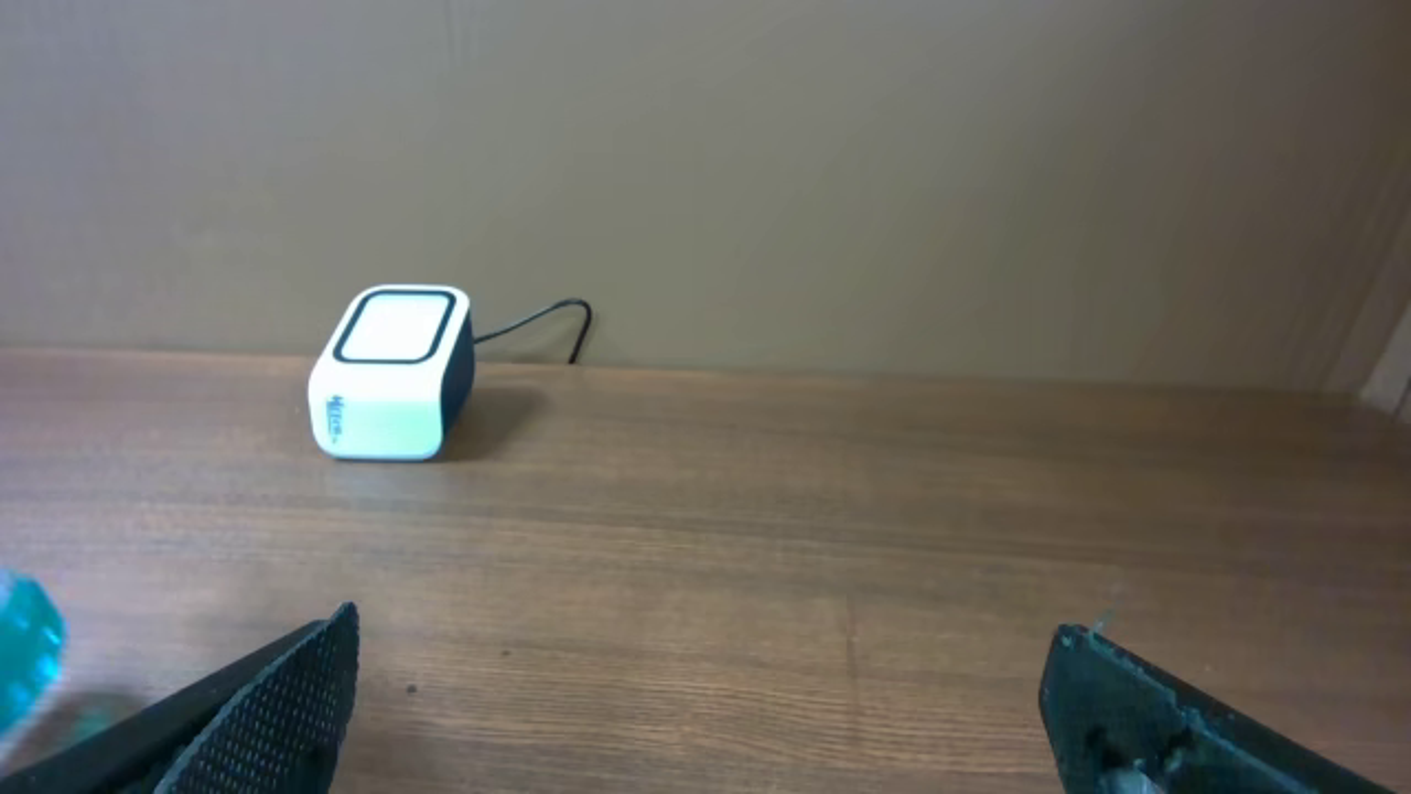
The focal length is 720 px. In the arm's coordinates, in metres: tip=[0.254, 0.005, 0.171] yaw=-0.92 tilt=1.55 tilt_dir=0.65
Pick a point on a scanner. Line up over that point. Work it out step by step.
Scanner: at (397, 373)
Going straight down, the gripper lands: below the picture
Error right in the picture ≈ -0.199 m
Error up in the picture ≈ 0.360 m
Picture right, in the arm's axes = (cos(yaw), sin(yaw)) = (cos(-0.92), sin(-0.92)) = (0.606, -0.796)
Picture up, in the arm's axes = (-sin(yaw), cos(yaw)) = (0.796, 0.606)
Move = error right * picture right + error up * picture up = -0.199 * (0.606, -0.796) + 0.360 * (0.796, 0.606) = (0.166, 0.377) m
Goal = tip + move = (0.254, 0.005) + (0.166, 0.377) = (0.420, 0.382) m
Length of the move = sqrt(0.166^2 + 0.377^2) = 0.412 m
Already lined up (within 0.02 m)? 0.412 >= 0.02, so no
